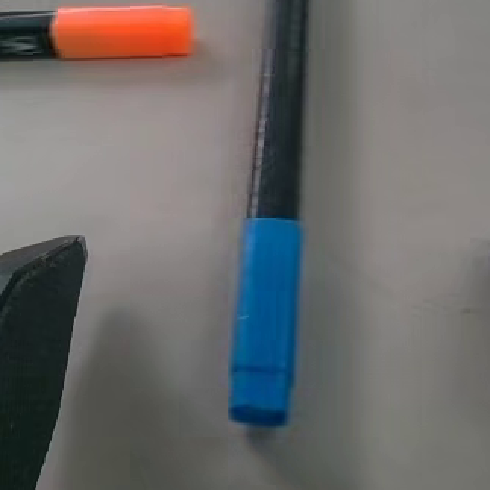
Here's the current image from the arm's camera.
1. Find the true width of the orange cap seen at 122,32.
I'd estimate 1.2 cm.
